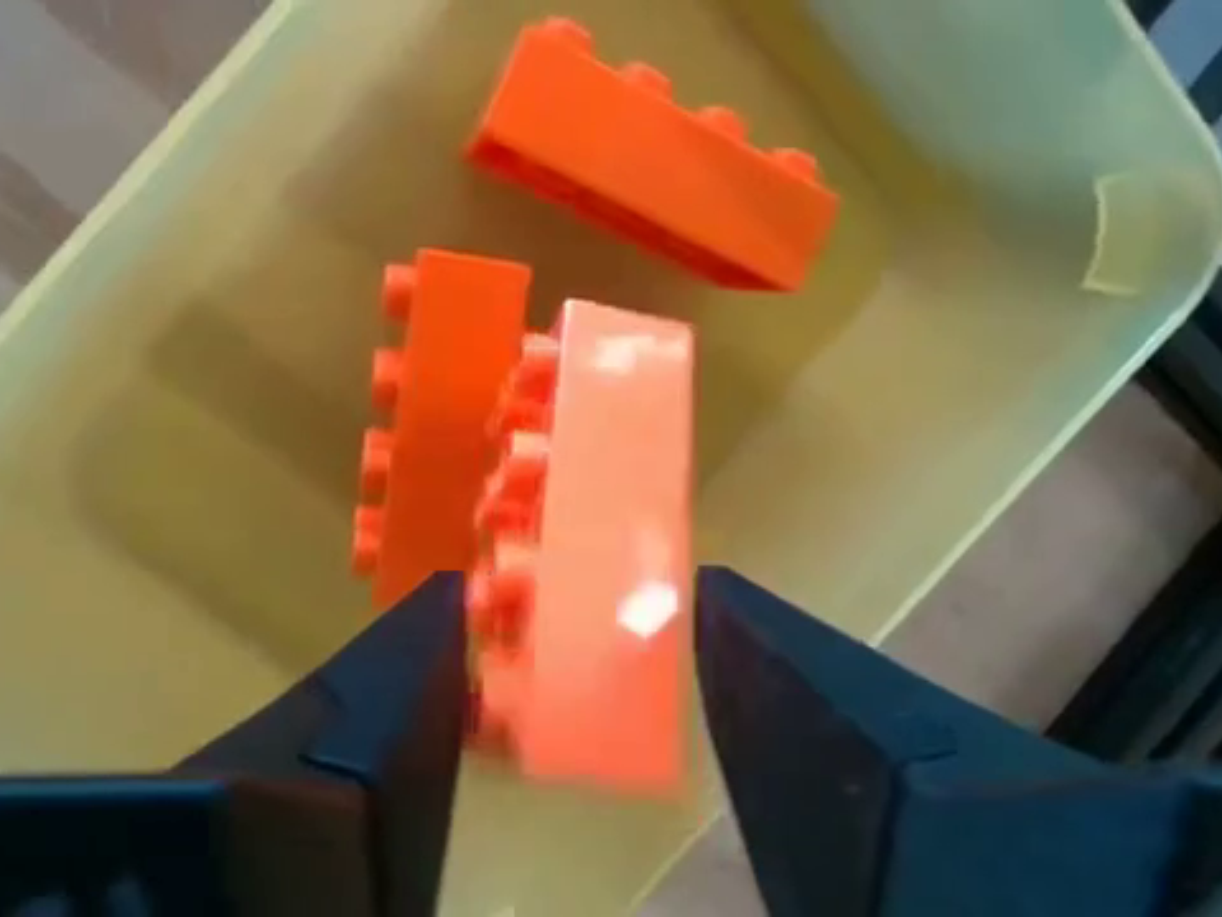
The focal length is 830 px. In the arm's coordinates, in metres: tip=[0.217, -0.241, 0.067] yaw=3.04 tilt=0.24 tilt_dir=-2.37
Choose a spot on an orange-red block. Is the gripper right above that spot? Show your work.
Orange-red block: pixel (589, 551)
Where the gripper would land: (590, 602)
Offset right in the picture ≈ -0.003 m
Offset up in the picture ≈ 0.011 m
Picture right, in the arm's axes = (cos(yaw), sin(yaw)) = (cos(3.04), sin(3.04)) = (-0.995, 0.101)
Picture up, in the arm's axes = (-sin(yaw), cos(yaw)) = (-0.101, -0.995)
Move = offset right × picture right + offset up × picture up = -0.003 × (-0.995, 0.101) + 0.011 × (-0.101, -0.995) = (0.002, -0.011) m
Target = tip + move = (0.217, -0.241) + (0.002, -0.011) = (0.219, -0.252) m
Distance to move = √(0.002² + (-0.011)²) = 0.011 m
Lined up (within 0.02 m)? 0.011 < 0.02, so yes
